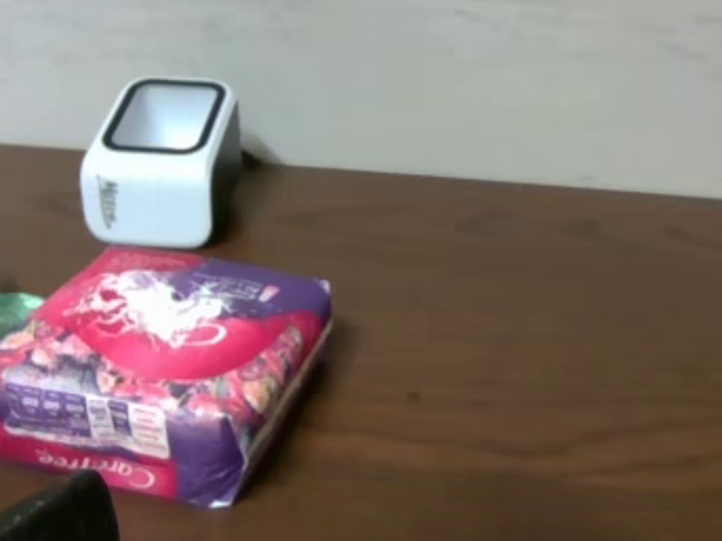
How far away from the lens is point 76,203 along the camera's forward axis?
0.555 m

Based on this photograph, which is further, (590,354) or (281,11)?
(281,11)

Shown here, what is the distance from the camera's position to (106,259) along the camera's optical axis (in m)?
0.365

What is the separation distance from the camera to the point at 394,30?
21.55 inches

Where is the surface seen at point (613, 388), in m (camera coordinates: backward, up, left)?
(-0.356, -0.064, -0.137)

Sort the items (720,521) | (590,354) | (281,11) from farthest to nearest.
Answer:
(281,11) → (590,354) → (720,521)

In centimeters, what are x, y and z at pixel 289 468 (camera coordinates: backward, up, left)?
(-31.6, -9.0, 3.1)

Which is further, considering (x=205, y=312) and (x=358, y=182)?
(x=358, y=182)

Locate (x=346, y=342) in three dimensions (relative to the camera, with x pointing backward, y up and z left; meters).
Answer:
(-0.398, -0.041, 0.007)

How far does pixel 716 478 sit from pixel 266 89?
0.454m

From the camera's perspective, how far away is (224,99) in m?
0.506

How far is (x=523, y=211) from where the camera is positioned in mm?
542

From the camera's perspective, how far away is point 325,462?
319 millimetres

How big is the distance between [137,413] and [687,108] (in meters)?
0.477

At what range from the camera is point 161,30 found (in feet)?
1.902

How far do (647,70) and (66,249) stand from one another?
0.455 m

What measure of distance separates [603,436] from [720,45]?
358 millimetres

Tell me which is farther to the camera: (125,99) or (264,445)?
(125,99)

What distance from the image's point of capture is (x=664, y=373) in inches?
14.38

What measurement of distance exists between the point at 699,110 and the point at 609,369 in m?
0.286

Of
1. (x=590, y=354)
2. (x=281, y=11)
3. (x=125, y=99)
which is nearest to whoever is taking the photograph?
(x=590, y=354)

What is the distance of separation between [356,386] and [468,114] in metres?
0.296

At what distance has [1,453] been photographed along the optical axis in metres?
0.316
